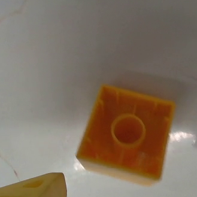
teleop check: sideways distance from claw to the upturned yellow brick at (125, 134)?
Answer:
left: 0.4 centimeters
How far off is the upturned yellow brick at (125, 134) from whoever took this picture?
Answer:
9.2 centimeters
